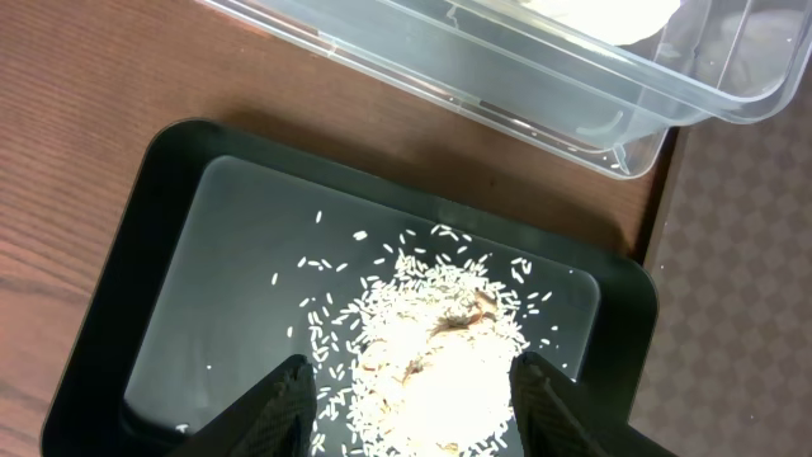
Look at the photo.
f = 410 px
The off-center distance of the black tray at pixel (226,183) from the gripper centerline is 10.6 centimeters left.
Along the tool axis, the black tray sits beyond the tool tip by 15.6 centimeters.
